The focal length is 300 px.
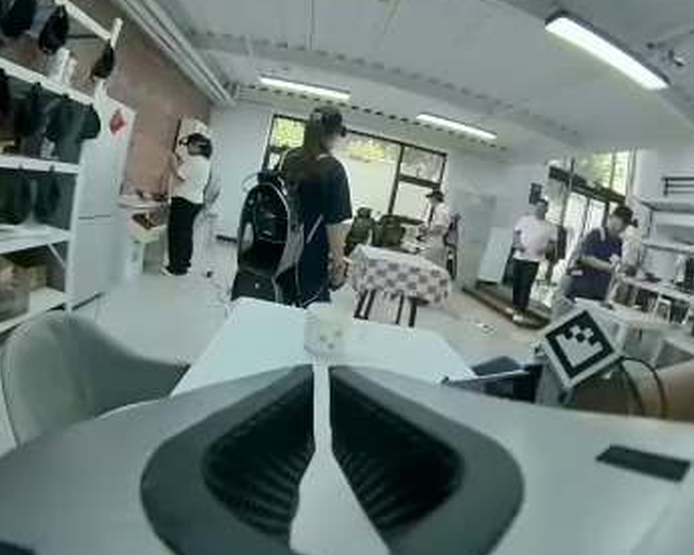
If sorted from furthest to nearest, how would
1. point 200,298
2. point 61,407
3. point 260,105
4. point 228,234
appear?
point 228,234
point 260,105
point 200,298
point 61,407

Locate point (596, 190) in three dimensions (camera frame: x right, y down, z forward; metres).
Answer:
(4.554, -1.355, 4.559)

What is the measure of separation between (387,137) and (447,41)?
2495 millimetres

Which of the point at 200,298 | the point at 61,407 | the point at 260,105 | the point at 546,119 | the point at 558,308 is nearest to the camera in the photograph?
the point at 61,407

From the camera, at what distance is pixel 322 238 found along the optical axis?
1.498m

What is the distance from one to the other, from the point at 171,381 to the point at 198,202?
287.9cm

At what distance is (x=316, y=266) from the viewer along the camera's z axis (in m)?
1.534

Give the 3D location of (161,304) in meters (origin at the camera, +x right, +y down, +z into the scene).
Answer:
(-1.683, 0.306, 2.534)

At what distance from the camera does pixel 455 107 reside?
397.6 cm

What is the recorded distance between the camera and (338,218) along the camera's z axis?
1.450 meters

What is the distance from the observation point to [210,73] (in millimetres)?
3550

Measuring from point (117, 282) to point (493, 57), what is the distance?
14.935ft

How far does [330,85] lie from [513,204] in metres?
3.802

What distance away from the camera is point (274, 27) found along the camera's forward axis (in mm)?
2766

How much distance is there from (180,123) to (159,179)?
1.051 metres

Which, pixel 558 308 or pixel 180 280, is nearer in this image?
pixel 558 308

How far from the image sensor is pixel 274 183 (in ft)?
4.319

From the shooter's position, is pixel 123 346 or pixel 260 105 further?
pixel 260 105

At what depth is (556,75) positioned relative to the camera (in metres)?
2.489

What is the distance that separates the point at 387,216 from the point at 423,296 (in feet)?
8.881

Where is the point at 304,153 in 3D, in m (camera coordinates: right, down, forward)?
(-0.202, -0.598, 1.373)

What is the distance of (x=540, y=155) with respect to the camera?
14.590 ft

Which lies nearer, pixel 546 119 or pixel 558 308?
pixel 558 308
